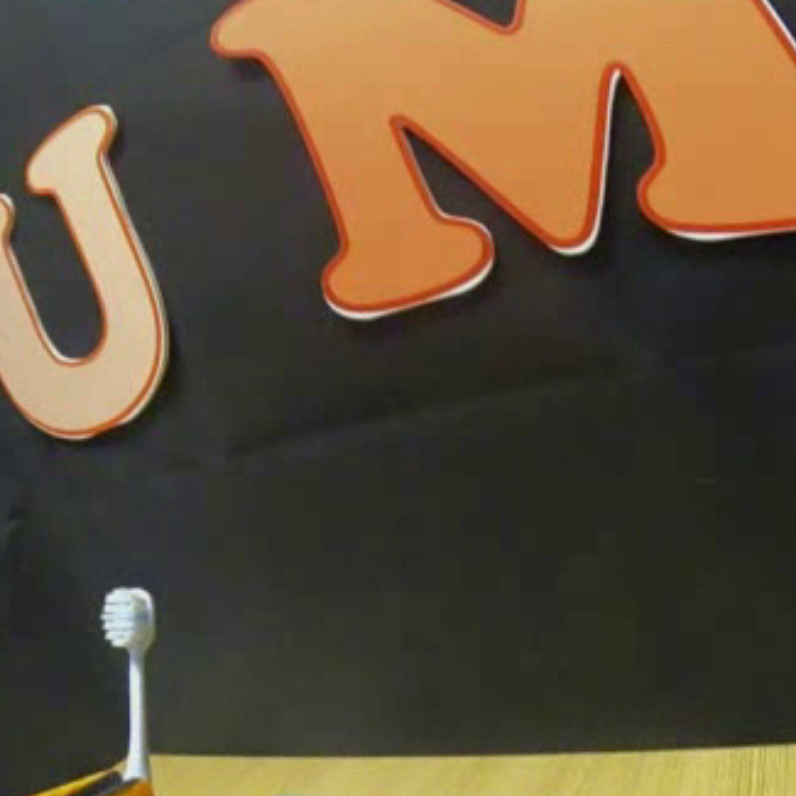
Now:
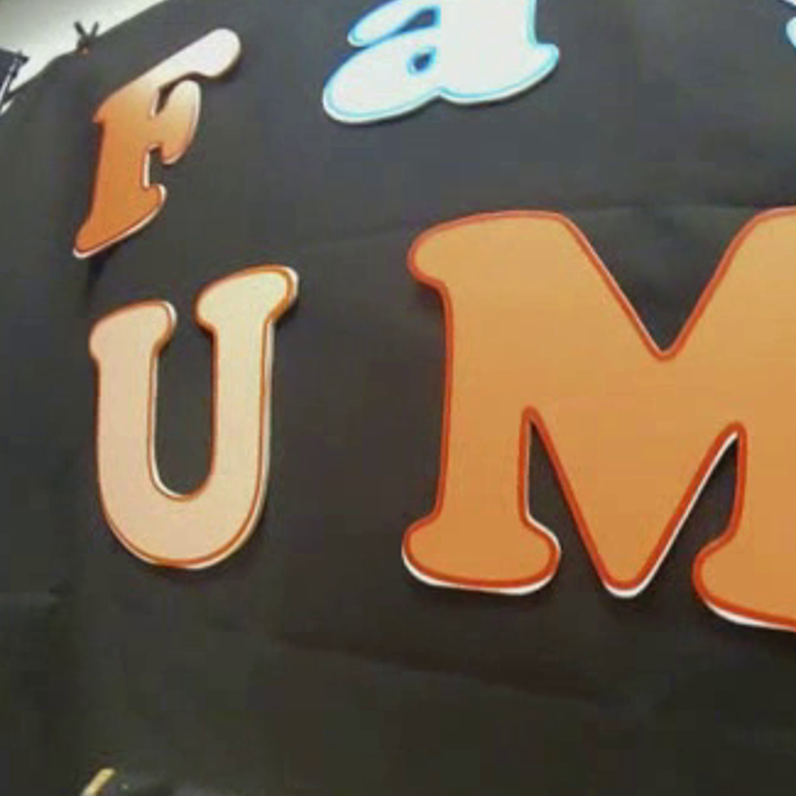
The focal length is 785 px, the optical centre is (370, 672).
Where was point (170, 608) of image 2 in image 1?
[124, 473]
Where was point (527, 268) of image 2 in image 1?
[335, 8]
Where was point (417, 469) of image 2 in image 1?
[306, 218]
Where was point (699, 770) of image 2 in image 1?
[746, 421]
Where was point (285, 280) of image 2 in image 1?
[100, 116]
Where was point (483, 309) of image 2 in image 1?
[307, 55]
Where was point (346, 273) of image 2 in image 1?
[158, 84]
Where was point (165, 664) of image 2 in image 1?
[142, 532]
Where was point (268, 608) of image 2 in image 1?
[217, 426]
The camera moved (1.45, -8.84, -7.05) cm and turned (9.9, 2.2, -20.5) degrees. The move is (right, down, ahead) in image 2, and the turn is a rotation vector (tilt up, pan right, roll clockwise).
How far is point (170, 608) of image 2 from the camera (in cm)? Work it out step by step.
In image 1: (124, 473)
Lens distortion: too large to triangulate
Estimated depth ≈ 76.7 cm
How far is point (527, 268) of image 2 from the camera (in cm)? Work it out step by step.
In image 1: (335, 8)
Lens distortion: too large to triangulate
Estimated depth ≈ 49.4 cm
